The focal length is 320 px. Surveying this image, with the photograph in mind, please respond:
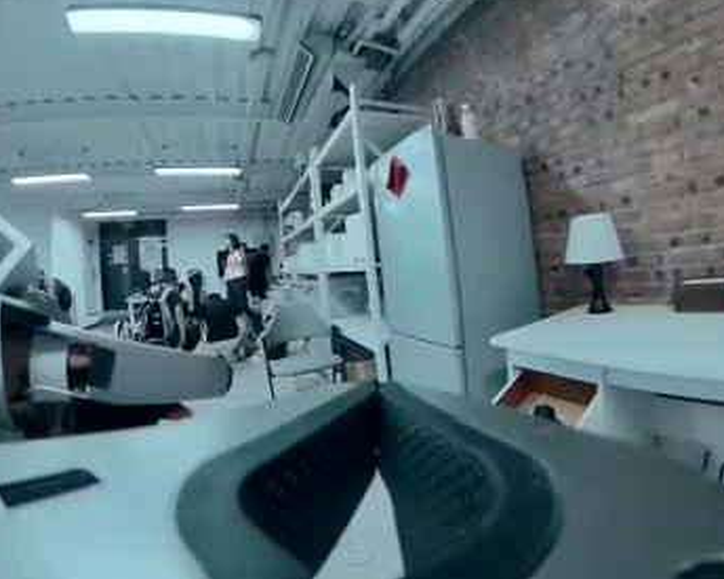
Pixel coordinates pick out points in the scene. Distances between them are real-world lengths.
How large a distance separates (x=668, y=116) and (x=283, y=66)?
2.97m

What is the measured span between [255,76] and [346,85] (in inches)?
37.32

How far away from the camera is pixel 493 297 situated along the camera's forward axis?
1225 millimetres

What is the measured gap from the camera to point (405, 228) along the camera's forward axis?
1318 mm

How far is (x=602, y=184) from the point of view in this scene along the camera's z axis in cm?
102.7

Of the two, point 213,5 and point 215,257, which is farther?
point 215,257

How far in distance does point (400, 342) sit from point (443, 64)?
5.944ft

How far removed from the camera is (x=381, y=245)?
152.3cm

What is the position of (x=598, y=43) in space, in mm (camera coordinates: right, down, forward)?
(984, -976, 852)

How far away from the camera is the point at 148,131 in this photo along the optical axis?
3.33m

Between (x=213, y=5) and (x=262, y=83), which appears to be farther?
(x=262, y=83)

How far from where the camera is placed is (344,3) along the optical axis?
1.76 meters

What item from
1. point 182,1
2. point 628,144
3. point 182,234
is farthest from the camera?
point 182,234

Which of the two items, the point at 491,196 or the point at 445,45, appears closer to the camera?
the point at 491,196

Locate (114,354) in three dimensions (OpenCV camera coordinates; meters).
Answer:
(-0.114, 0.034, 0.131)

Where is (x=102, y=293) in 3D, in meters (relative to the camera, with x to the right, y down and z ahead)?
(-4.320, 0.242, 4.595)

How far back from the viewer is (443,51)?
67.85 inches

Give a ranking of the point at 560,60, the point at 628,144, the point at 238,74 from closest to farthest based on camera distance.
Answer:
the point at 628,144 → the point at 560,60 → the point at 238,74

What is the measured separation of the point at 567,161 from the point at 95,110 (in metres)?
4.15

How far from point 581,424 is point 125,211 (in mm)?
5993

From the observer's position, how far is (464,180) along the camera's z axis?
1.14 meters

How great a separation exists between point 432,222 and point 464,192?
0.578 ft

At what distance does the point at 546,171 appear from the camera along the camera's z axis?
4.145 feet
